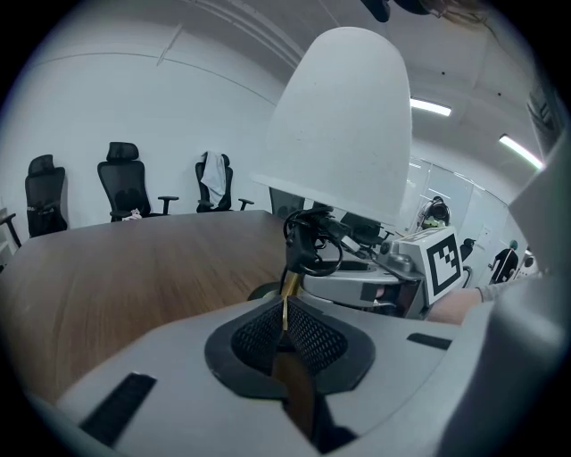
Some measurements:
### The spot at [390, 236] or the spot at [222, 206]: which one is farther away from the camera?
the spot at [390, 236]

### How far do you reckon the spot at [365, 280] is from the spot at [367, 227]?
about 2.65 m

### Please tell me the depth of the spot at [367, 227] as seen from the camera.
about 2.32 m

